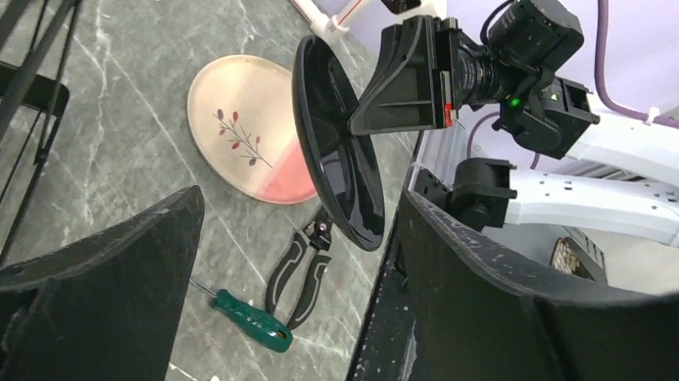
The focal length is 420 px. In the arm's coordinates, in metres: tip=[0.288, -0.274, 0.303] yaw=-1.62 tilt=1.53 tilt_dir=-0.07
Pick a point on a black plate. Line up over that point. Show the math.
Black plate: pixel (340, 156)
Going straight down, the gripper lands at: (115, 342)
Offset right in the image ~ 0.089 m
Offset up in the image ~ 0.109 m
Image right, in the arm's axes = (cos(yaw), sin(yaw)) = (cos(-1.62), sin(-1.62)) = (-0.049, -0.999)
Image up, in the arm's axes = (-sin(yaw), cos(yaw)) = (0.999, -0.049)
Move = offset right * image right + offset up * image up = 0.089 * (-0.049, -0.999) + 0.109 * (0.999, -0.049) = (0.105, -0.094) m
Goal = tip + move = (0.288, -0.274) + (0.105, -0.094) = (0.393, -0.368) m
Distance to move = sqrt(0.105**2 + (-0.094)**2) = 0.141 m
Lined up to begin with (within 0.02 m)? 0.141 >= 0.02, so no
